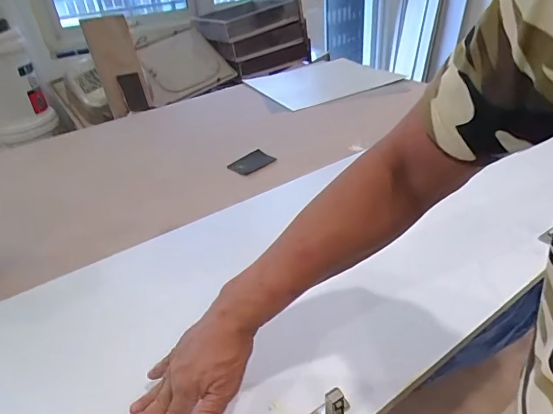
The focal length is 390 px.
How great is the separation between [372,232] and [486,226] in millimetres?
408

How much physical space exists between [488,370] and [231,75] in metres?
1.874

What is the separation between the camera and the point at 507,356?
4.211 ft

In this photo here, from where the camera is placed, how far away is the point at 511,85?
250 mm

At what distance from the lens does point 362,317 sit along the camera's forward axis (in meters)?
0.550

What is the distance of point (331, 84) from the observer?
1686 mm

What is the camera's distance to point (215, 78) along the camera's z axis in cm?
219.0

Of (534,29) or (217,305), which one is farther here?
(217,305)

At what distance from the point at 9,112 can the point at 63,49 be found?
1.986ft

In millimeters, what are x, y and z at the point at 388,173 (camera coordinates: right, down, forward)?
(102, -31, 358)

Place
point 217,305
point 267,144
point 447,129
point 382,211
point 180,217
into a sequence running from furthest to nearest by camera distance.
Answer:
point 267,144 → point 180,217 → point 217,305 → point 382,211 → point 447,129

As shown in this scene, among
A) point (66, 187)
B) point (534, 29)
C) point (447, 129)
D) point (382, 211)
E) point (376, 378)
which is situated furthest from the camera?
point (66, 187)

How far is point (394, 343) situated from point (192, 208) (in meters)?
0.635

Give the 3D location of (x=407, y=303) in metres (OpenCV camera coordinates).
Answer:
(0.188, 0.138, 0.566)

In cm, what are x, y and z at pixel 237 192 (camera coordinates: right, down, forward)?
(-9.8, -3.6, 100.6)

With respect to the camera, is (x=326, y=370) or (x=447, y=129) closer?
(x=447, y=129)

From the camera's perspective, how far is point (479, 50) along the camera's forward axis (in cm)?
26.3

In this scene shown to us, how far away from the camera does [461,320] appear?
0.531 metres

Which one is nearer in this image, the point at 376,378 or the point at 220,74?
the point at 376,378

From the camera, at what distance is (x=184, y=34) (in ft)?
7.150

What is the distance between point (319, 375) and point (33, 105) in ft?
6.329

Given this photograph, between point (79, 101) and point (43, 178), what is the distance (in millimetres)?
817

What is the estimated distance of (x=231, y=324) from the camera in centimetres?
38.3
